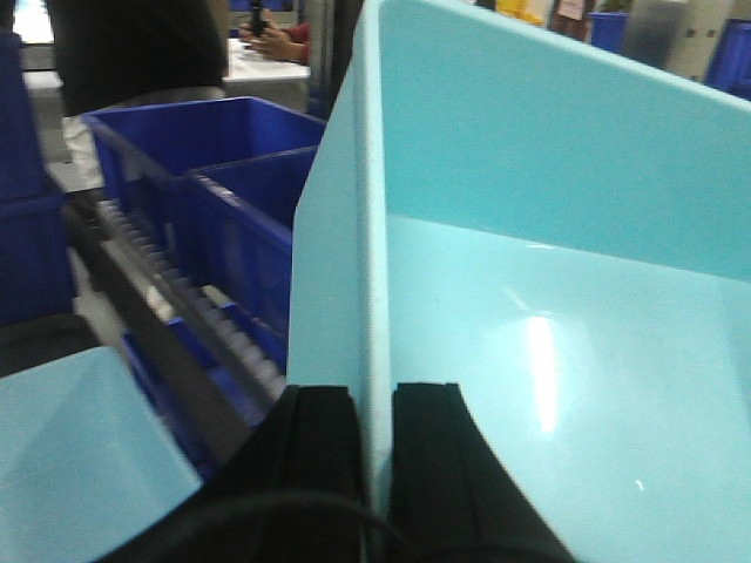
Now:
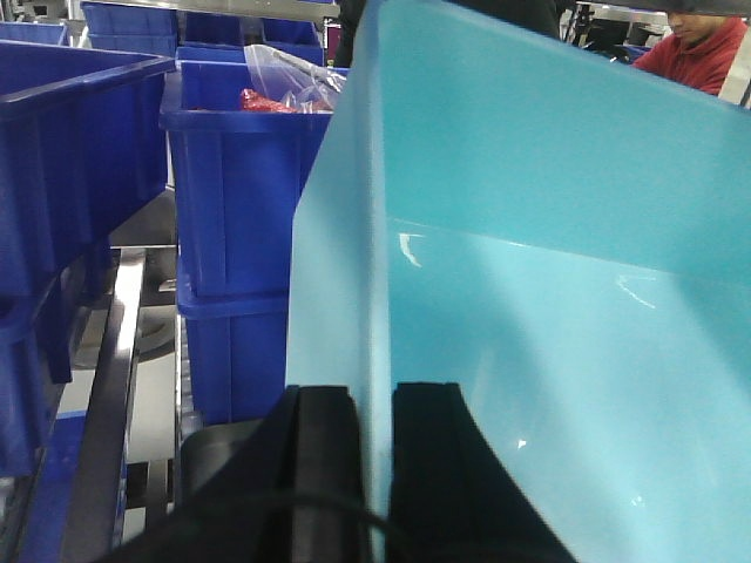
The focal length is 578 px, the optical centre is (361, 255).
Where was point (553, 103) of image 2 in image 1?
[556, 103]
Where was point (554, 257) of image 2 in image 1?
[557, 259]
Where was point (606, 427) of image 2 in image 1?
[612, 432]
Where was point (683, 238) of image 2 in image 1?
[688, 239]
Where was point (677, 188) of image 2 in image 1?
[682, 188]
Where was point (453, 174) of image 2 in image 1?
[454, 175]
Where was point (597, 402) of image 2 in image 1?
[603, 407]
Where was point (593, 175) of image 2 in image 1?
[597, 175]
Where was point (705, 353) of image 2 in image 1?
[712, 356]
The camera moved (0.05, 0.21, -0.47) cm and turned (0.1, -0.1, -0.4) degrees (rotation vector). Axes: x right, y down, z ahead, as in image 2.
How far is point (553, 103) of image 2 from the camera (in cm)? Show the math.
In image 1: (556, 103)
Lens distortion: small
With the camera's turn undone = (556, 103) rotated by (-0.1, 0.1, 0.4) degrees = (558, 105)
Parallax in x = 558 - 553 = 5 px, too small to triangulate
Depth ≈ 23.6 cm
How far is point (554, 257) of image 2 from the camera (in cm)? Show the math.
In image 1: (557, 259)
Lens distortion: small
With the camera's turn undone = (557, 259) rotated by (-0.1, 0.1, 0.4) degrees = (558, 261)
Parallax in x = 558 - 554 = 4 px, too small to triangulate
Depth ≈ 27.1 cm
